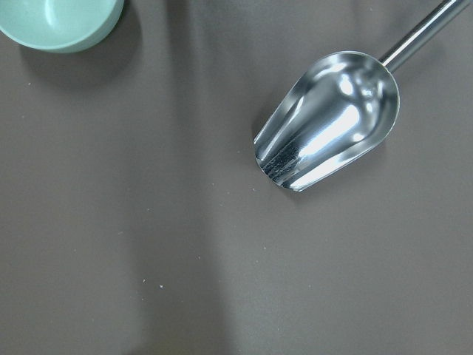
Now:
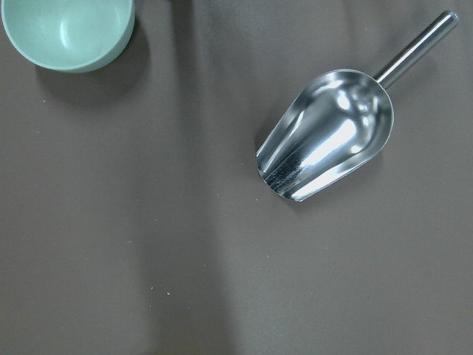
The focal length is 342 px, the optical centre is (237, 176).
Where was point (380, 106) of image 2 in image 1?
[385, 91]
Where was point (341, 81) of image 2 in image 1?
[344, 64]
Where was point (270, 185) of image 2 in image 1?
[268, 174]
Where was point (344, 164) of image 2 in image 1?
[345, 153]
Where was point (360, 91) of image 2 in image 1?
[364, 75]
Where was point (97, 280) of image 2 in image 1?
[87, 272]
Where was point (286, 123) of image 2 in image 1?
[285, 109]
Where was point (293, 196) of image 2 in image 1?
[292, 186]
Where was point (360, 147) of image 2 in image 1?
[363, 135]
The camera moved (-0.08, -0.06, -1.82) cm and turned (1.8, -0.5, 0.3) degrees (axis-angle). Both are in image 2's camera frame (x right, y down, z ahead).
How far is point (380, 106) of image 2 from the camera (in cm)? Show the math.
Same point in image 1: (385, 91)
Lens distortion: small
With the camera's turn undone = (385, 91) rotated by (-1.8, 0.5, -0.3) degrees = (387, 101)
Parallax in x = 387 − 380 = 7 px, too small to triangulate
Depth by eye ≈ 34.0 cm
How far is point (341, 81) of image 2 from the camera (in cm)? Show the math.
Same point in image 1: (344, 64)
Lens distortion: small
With the camera's turn undone = (344, 64) rotated by (-1.8, 0.5, -0.3) degrees = (346, 75)
Parallax in y = 75 − 81 = -6 px, too small to triangulate
Depth by eye ≈ 34.6 cm
